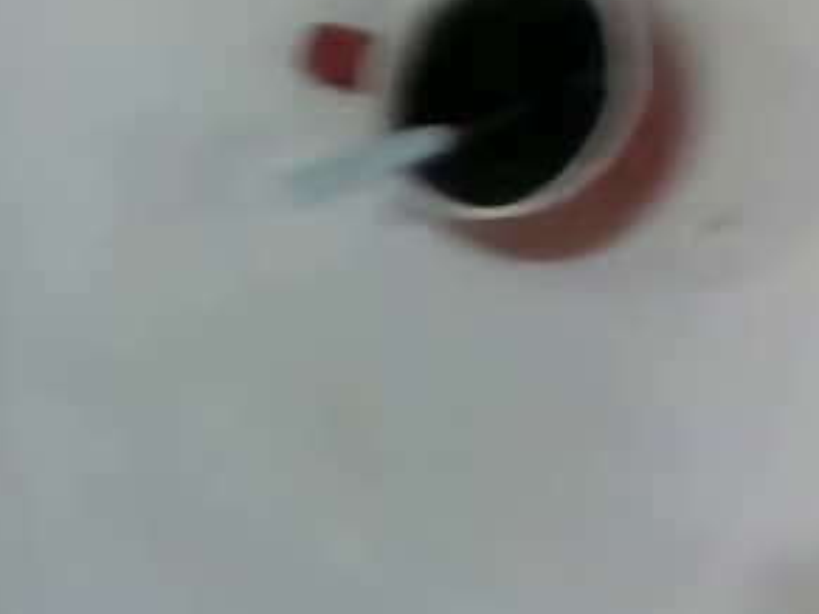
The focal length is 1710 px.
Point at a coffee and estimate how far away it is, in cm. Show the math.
Pixel: (513, 63)
Endpoints: (417, 176), (593, 0)
Apparent size = √((593 - 417)² + (176 - 0)²) = 249 px
Real size ≈ 7.6 cm
Distance from the camera = focal length · real size / apparent size = 1710 · 7.6 / 249 = 52.2 cm
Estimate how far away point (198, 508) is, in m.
0.662
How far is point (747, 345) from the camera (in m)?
0.589
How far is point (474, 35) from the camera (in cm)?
55.5
